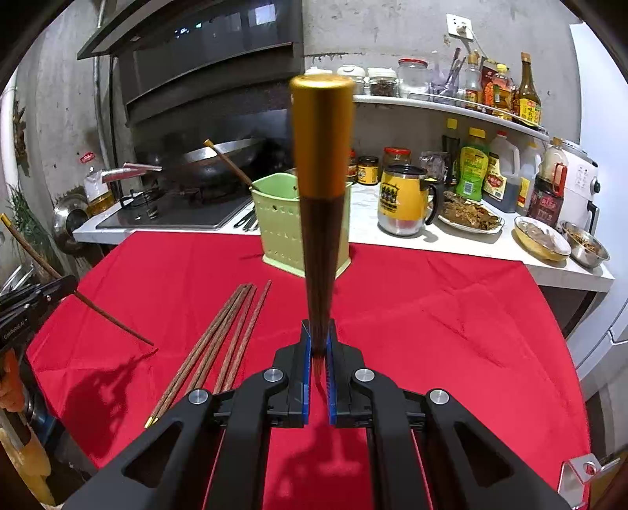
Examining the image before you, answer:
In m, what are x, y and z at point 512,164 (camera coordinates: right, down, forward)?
(0.605, -0.320, 0.511)

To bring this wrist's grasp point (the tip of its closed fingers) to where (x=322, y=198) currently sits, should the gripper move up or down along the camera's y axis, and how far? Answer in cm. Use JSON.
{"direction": "up", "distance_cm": 4.8}

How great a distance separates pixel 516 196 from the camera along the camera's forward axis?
54.7 cm

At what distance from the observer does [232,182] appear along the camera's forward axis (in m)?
0.667

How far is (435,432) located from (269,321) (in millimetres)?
272

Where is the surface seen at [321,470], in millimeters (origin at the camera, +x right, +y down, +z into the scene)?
(4, 177, 156)

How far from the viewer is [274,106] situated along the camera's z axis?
681mm

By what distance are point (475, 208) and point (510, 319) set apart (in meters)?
0.353

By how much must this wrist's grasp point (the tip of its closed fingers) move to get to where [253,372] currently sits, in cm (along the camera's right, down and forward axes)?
(-7.0, 7.8, 11.3)

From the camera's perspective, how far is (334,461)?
16.3cm

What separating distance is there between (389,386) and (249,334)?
243mm

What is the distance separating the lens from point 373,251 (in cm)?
42.0

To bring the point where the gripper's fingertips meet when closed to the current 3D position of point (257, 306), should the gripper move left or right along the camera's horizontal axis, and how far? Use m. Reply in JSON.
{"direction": "left", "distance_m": 0.082}

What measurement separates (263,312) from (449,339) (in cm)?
24.6

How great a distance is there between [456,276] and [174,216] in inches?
28.09

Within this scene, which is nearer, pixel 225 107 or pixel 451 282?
pixel 451 282

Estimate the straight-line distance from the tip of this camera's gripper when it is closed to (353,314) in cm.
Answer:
18.5

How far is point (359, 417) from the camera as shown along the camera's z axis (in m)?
0.062

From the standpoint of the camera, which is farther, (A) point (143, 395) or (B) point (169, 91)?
(B) point (169, 91)

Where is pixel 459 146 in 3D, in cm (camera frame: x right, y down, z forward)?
(44.8, -38.3, 59.5)

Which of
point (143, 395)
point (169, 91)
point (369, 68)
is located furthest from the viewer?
point (169, 91)

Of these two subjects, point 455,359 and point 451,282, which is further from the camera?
point 451,282

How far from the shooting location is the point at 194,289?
1.169 feet

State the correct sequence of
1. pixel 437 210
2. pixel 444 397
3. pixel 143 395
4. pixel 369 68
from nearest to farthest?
pixel 444 397 < pixel 143 395 < pixel 437 210 < pixel 369 68

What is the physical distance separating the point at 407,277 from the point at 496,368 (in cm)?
19.4

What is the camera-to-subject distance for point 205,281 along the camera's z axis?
0.372 meters

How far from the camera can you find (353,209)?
0.585m
